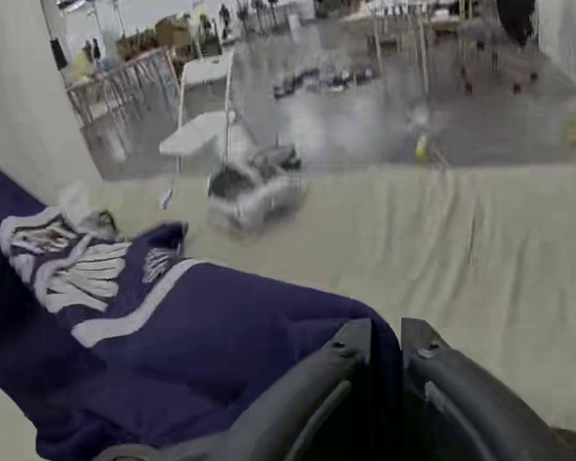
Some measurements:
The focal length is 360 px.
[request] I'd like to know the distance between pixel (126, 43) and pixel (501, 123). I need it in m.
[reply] 5.14m
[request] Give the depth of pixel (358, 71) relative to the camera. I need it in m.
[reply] 3.52m
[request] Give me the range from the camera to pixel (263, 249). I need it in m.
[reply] 0.81m
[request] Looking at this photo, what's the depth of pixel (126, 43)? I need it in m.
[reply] 4.65m
